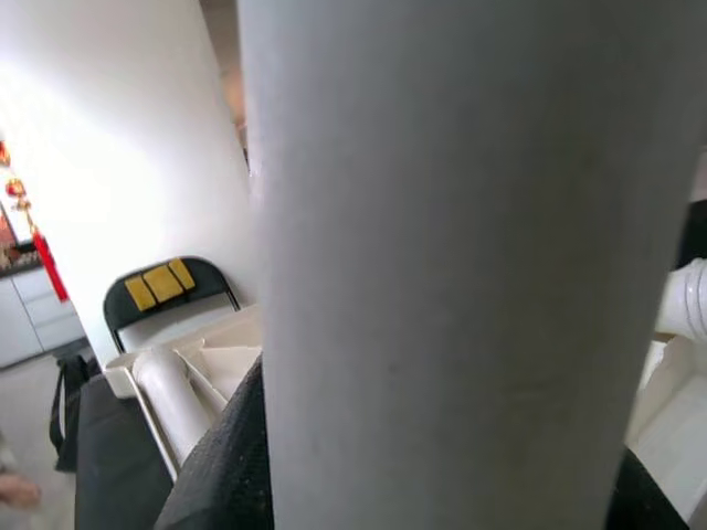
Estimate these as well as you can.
Can you tell how far the leg near [442, 277] is from the camera?
(1) 5.3 centimeters (2) 2.7 centimeters
(1) 5.3 centimeters
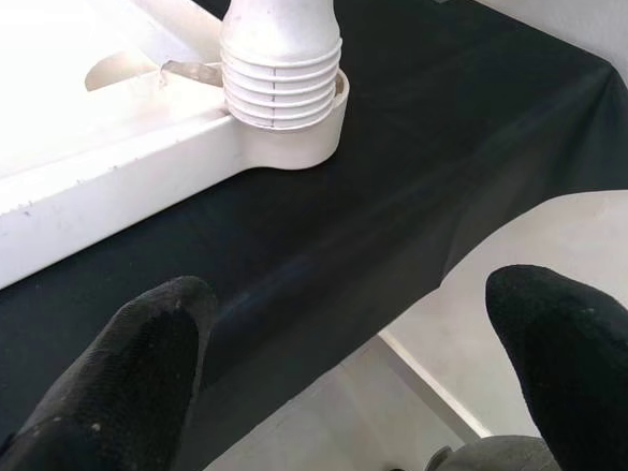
Can you tell how far the corner socket near [286, 134] is from the camera?
(1) 11.5 centimeters (2) 5.8 centimeters (3) 2.9 centimeters (4) 22.7 centimeters
(4) 22.7 centimeters
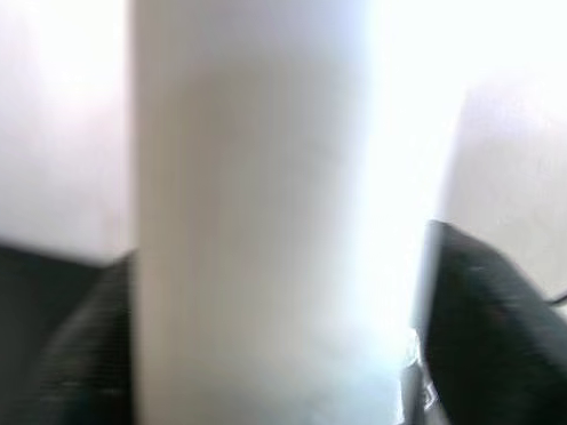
Can you tell how far the point at [470, 273] is from the camera?
(1) 12.0 centimeters (2) 41.6 centimeters (3) 6.5 centimeters (4) 22.4 centimeters
(3) 6.5 centimeters
